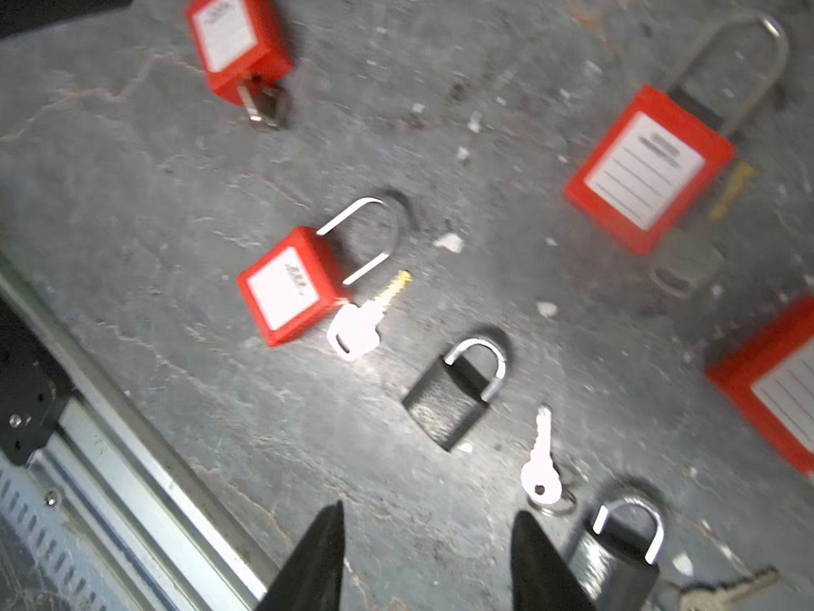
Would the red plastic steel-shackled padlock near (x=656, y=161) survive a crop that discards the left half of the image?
yes
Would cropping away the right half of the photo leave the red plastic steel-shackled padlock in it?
no
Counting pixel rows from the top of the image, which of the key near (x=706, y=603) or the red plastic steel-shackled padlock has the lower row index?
the red plastic steel-shackled padlock
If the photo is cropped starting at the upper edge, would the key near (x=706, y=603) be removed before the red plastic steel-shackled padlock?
no
